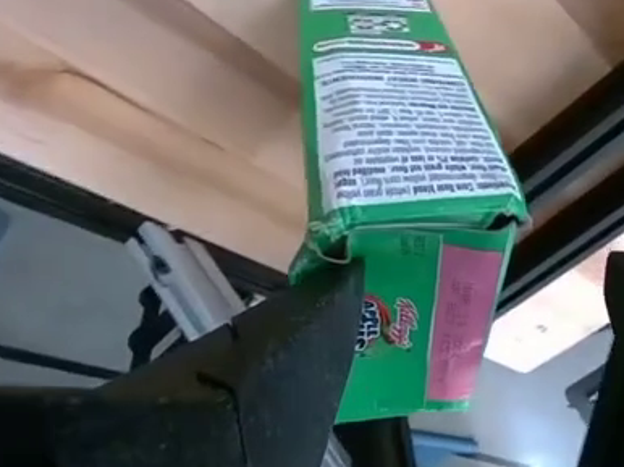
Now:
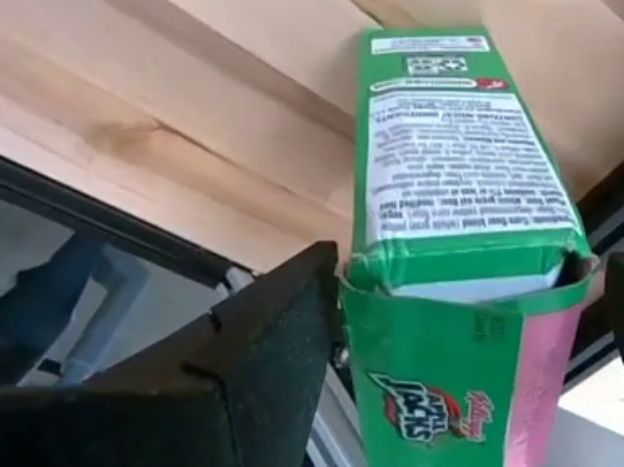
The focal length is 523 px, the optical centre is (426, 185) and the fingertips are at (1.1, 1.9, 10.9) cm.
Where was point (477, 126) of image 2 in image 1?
[421, 92]
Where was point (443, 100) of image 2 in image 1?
[387, 64]
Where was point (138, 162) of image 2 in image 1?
[35, 106]
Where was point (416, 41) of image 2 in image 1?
out of view
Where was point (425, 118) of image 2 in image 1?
[371, 82]
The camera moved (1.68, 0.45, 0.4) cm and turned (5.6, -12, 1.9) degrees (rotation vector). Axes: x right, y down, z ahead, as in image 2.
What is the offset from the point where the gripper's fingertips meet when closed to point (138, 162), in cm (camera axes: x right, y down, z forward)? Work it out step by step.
Same point in image 1: (35, 106)
Lens distortion: small
With the camera's turn undone = (35, 106) rotated by (-5.6, 12, -1.9) degrees = (186, 174)
Parallax in x = 186 - 138 = 48 px
Pixels from centre = 186 - 426 = -240 px
Depth = (focal length * move right - pixels from centre * move ahead) / parallax = (523 * 1.68 - (-240) * 0.4) / 48 = (878.64 - (-96)) / 48 = 974.64 / 48 = 20.3 cm
Right of the camera = (x - centre x) * depth / focal length = (138 - 426) * 20.3 / 523 = -11.2 cm
Down from the camera = (y - centre y) * depth / focal length = (162 - 185) * 20.3 / 523 = -0.9 cm
Offset = (right, down, depth) - fingertips = (-11.2, -0.9, 20.3) - (1.1, 1.9, 10.9) = (-12.3, -2.8, 9.4) cm
Between the fingers? no
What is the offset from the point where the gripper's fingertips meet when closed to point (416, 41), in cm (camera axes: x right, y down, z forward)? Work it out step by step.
Same point in image 1: out of view, so can't triangulate
Depth ~ 16.6 cm
Right of the camera = (x - centre x) * depth / focal length = (416 - 426) * 16.6 / 523 = -0.3 cm
Down from the camera = (y - centre y) * depth / focal length = (41 - 185) * 16.6 / 523 = -4.6 cm
Offset = (right, down, depth) - fingertips = (-0.3, -4.6, 16.6) - (1.1, 1.9, 10.9) = (-1.4, -6.5, 5.7) cm
Between the fingers? no
